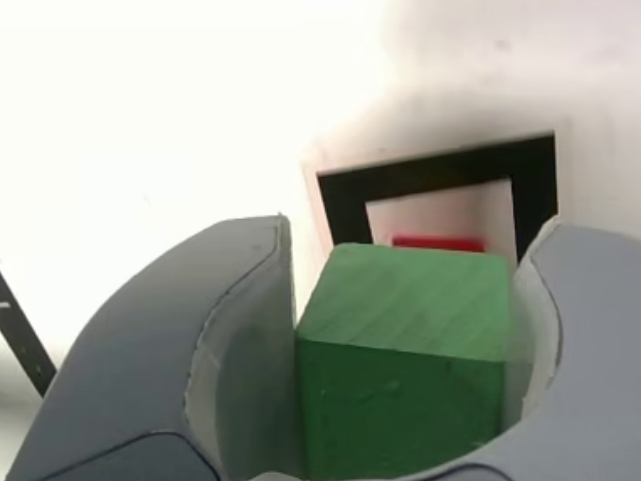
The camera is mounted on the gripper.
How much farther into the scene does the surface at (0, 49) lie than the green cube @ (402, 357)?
0.152 m.
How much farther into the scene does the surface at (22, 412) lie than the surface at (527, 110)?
0.113 m.
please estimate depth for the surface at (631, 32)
0.246 m.
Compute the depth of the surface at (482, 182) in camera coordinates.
0.280 m.
